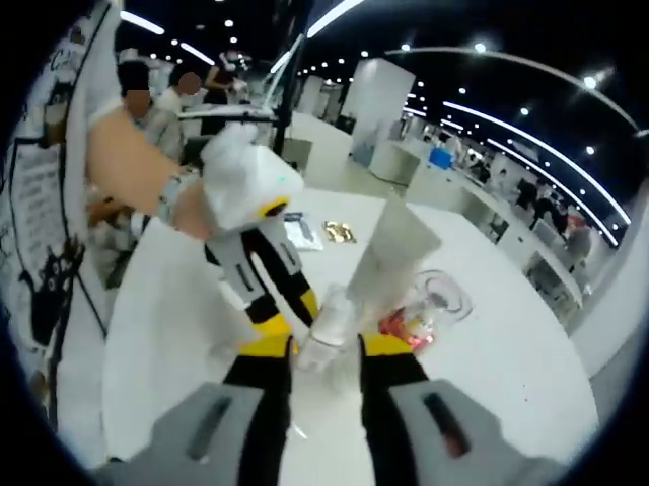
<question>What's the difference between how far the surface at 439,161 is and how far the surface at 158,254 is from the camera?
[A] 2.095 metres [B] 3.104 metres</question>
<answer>A</answer>
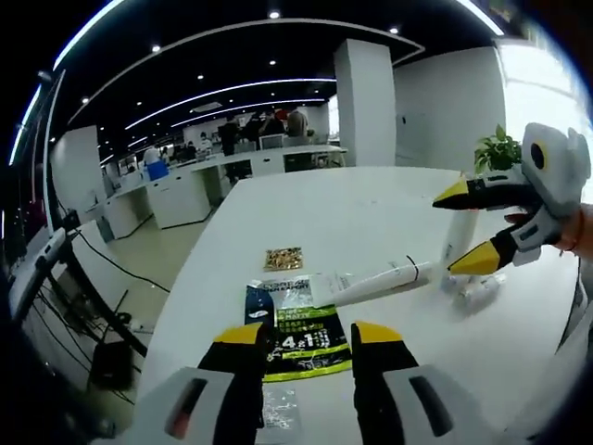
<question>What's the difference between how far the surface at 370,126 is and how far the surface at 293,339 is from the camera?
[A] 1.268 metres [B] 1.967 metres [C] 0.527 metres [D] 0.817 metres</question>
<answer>B</answer>
